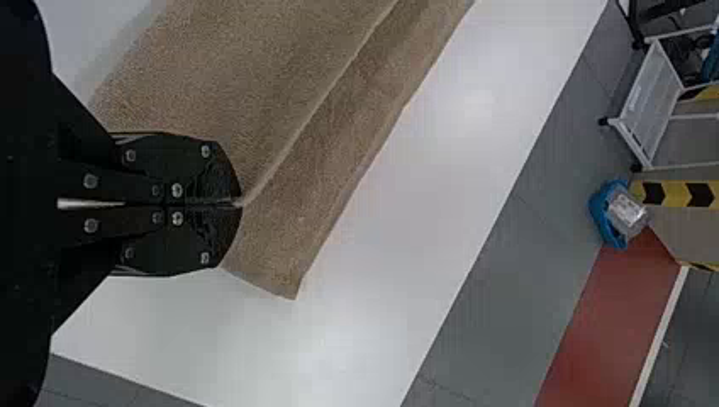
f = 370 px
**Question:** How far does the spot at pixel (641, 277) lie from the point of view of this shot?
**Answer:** around 211.9 centimetres

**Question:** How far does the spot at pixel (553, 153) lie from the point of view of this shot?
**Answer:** around 167.3 centimetres

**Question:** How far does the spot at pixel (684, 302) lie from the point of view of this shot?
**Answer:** around 239.2 centimetres

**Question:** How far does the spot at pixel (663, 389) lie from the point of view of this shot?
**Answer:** around 233.7 centimetres

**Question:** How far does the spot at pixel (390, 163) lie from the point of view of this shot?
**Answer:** around 34.1 centimetres

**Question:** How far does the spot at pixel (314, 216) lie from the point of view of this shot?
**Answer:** around 30.3 centimetres

